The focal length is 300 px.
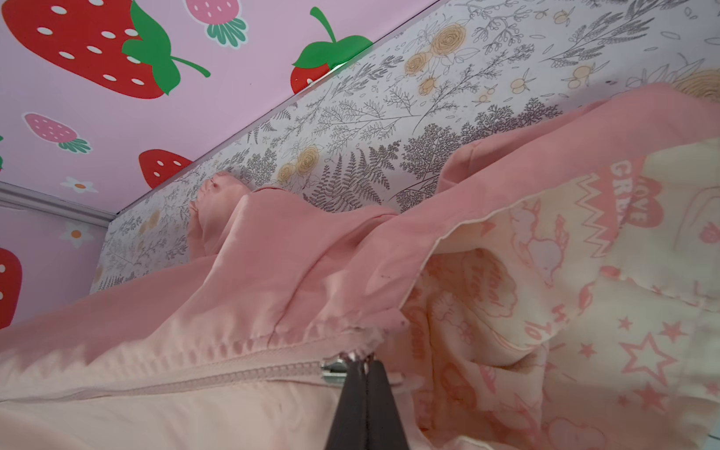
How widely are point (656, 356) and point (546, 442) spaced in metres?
0.08

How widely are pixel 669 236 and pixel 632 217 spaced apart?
0.02 m

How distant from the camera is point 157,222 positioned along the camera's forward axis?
2.014 feet

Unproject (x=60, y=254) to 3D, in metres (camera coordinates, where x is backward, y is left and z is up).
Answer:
(-0.724, 0.710, -0.065)

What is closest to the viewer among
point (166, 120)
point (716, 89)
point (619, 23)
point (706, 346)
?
point (706, 346)

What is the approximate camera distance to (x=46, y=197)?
708mm

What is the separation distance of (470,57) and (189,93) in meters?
0.45

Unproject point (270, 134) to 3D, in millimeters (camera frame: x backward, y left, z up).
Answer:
(-485, 147, 141)

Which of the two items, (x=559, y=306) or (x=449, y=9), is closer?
(x=559, y=306)

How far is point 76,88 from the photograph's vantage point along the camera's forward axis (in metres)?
0.47

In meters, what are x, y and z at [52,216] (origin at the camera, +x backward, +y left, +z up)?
(-0.729, 0.739, 0.022)

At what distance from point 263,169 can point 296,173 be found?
3.11 inches

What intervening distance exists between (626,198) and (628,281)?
0.05 meters

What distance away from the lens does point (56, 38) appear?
0.41 meters

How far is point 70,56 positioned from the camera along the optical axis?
1.411 ft

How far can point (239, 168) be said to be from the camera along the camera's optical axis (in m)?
0.50

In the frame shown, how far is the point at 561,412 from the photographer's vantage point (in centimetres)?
18.6

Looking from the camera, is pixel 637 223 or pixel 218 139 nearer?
pixel 637 223

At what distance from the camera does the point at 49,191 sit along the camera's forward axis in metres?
0.70

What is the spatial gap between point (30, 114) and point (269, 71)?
0.42m

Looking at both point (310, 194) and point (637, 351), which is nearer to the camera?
point (637, 351)

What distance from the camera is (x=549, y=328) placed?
0.17 metres

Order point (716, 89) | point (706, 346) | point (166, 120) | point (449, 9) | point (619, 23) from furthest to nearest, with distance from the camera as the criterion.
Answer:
point (166, 120) → point (449, 9) → point (619, 23) → point (716, 89) → point (706, 346)
